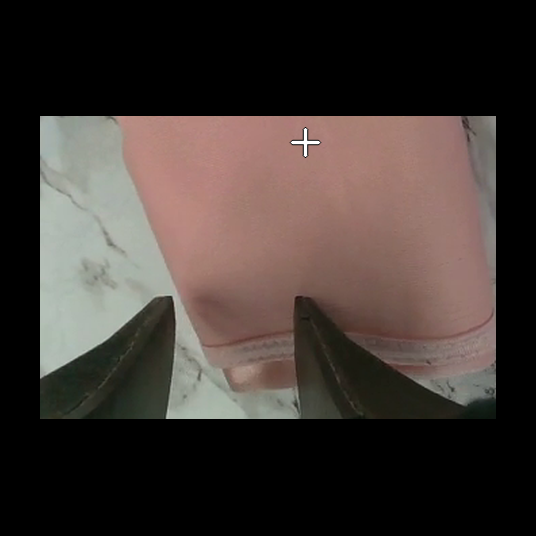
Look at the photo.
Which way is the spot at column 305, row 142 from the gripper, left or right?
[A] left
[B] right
[B] right
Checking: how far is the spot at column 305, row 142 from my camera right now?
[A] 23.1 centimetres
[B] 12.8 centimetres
[B] 12.8 centimetres
